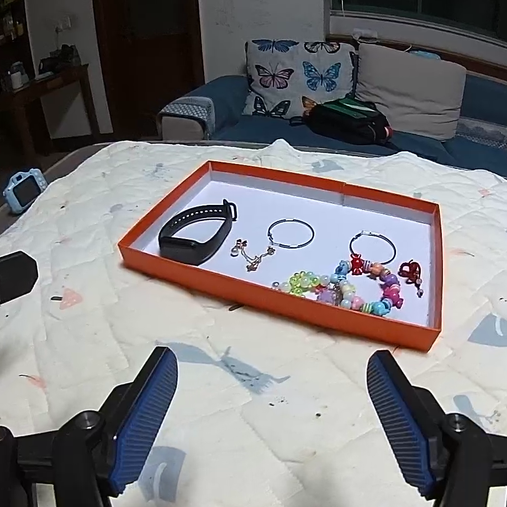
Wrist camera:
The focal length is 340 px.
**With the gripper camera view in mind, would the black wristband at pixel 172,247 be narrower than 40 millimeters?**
no

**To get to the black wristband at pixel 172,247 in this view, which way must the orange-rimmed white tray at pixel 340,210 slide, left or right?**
left

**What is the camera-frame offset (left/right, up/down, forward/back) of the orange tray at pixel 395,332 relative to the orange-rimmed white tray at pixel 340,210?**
right: 13 millimeters / down: 115 millimeters / back: 150 millimeters

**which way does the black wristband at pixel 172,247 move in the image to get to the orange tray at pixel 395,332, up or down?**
down

